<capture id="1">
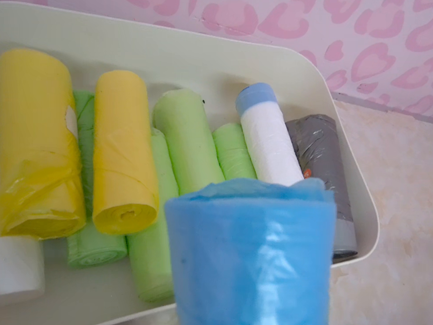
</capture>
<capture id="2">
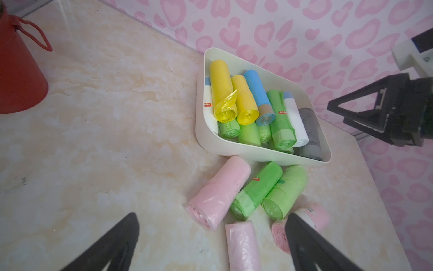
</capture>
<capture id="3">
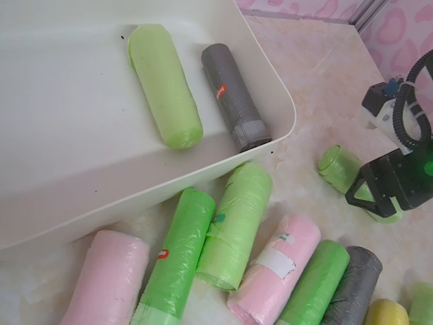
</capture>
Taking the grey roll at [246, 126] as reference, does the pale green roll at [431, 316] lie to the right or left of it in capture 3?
Right.
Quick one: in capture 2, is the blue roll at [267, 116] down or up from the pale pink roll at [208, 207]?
Up.
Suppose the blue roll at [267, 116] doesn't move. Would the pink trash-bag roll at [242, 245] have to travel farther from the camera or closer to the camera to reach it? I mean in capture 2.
Farther.
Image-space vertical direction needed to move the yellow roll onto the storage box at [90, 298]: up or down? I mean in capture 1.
Down.
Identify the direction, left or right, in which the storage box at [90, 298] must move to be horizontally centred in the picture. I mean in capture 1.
Right.
